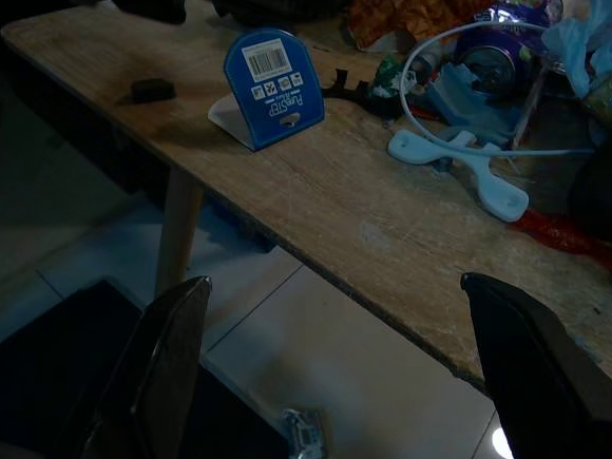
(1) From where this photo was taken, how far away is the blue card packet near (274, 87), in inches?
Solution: Roughly 12.1in.
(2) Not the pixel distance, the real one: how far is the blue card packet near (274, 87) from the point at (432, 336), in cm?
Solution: 19.9cm or so.
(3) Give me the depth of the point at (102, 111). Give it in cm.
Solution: 33.5cm, roughly.
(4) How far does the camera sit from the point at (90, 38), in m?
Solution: I'd estimate 0.401m.
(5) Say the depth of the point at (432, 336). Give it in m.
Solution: It's roughly 0.236m from the lens.
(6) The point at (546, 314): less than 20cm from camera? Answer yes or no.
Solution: yes
